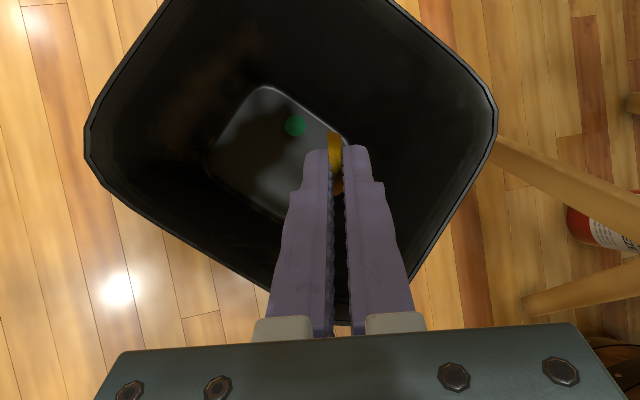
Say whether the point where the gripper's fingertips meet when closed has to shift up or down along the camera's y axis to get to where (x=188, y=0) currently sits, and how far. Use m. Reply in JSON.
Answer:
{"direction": "up", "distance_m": 0.124}

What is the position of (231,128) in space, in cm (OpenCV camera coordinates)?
(-13.2, -10.6, 52.9)

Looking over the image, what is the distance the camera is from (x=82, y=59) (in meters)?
0.489

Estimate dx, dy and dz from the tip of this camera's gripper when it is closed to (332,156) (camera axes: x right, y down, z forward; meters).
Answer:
(-0.003, -0.002, -0.011)

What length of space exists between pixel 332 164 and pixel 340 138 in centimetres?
1.5

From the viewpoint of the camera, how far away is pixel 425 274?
0.605 m

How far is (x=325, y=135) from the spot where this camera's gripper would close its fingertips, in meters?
0.398

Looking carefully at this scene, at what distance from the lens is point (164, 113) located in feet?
1.052

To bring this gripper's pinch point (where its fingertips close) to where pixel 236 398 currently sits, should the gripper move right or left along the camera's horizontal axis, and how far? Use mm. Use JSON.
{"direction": "left", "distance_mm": 21}

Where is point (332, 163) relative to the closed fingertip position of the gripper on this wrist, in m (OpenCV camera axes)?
(-0.003, 0.001, -0.011)

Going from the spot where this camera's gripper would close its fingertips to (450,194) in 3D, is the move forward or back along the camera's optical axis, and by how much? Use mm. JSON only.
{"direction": "forward", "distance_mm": 129}

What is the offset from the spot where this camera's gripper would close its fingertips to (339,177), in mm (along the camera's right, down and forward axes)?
(0, 7, -8)

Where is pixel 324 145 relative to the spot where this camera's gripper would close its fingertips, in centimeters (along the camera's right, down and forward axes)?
(-0.1, -6.8, 38.9)

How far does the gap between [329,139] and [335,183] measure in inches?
0.78

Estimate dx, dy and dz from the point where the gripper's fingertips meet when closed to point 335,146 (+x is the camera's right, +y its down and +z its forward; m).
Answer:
(-0.001, -0.007, -0.009)

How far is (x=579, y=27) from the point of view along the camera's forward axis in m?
0.635

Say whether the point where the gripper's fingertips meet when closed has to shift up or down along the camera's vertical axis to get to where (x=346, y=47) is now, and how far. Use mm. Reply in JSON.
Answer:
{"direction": "up", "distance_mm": 131}

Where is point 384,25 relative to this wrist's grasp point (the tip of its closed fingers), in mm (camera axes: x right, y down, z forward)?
(44, -124, 120)

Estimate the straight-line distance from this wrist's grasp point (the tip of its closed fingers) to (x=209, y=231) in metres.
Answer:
0.155
